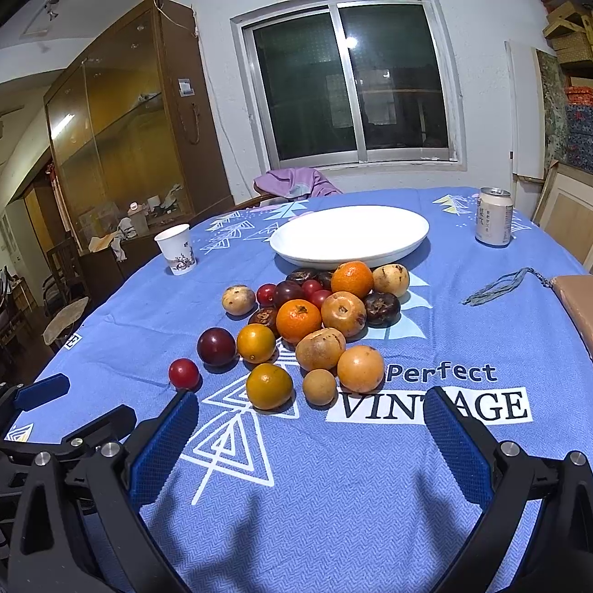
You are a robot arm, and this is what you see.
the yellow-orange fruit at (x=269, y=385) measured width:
3.8 cm
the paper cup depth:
47.1 cm
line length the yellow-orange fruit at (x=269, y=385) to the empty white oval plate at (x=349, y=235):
34.8 cm
